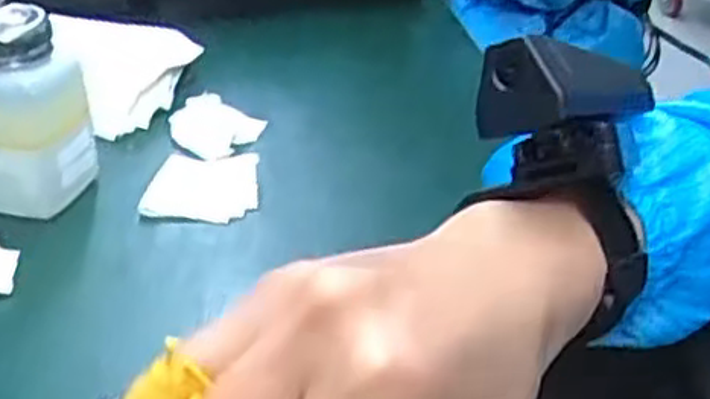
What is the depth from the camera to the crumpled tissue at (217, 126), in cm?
58.5
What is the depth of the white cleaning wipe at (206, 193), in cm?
53.2
